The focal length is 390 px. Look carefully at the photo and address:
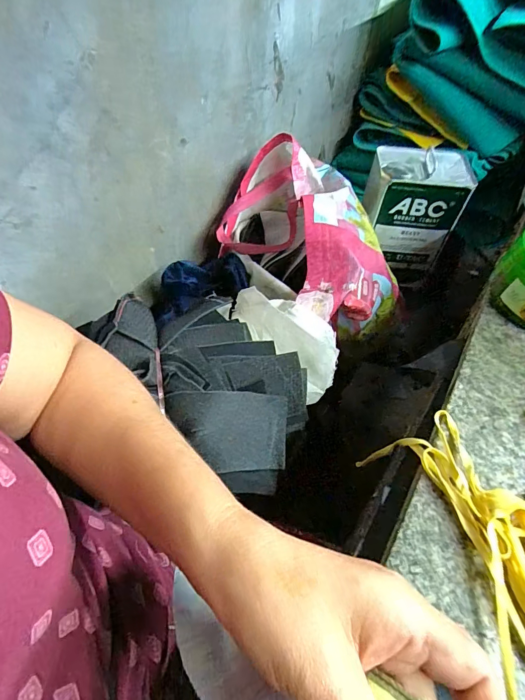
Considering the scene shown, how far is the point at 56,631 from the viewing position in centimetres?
21.7

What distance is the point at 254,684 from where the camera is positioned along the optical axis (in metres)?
0.177

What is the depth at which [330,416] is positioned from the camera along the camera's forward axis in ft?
2.142

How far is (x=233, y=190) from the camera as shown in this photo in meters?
0.676

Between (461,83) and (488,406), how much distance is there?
73.2 centimetres

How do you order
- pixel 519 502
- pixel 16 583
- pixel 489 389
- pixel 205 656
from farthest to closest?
pixel 489 389 → pixel 519 502 → pixel 205 656 → pixel 16 583

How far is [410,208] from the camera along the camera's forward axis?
64.8 cm

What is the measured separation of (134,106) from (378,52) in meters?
0.665

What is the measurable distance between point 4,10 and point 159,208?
275 mm

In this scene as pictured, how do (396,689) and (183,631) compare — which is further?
(183,631)

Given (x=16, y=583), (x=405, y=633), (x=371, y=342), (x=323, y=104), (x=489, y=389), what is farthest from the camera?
(x=323, y=104)

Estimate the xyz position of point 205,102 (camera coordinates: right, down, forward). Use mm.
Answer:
(-81, -350, 556)

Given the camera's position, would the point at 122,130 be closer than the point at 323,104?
Yes

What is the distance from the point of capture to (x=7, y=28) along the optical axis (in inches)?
14.27

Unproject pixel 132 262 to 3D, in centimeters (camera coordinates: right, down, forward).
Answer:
(-20.0, -13.5, 60.7)

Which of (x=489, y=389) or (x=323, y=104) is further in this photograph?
(x=323, y=104)

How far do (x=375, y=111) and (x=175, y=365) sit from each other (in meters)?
0.799

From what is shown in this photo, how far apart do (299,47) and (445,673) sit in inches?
31.25

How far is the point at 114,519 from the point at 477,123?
92.8cm

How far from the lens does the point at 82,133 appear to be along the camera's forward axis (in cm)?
44.1

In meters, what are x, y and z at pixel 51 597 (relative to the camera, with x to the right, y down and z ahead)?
(-0.103, 0.121, 0.192)

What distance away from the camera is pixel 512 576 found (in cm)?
24.7

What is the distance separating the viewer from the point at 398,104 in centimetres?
84.5
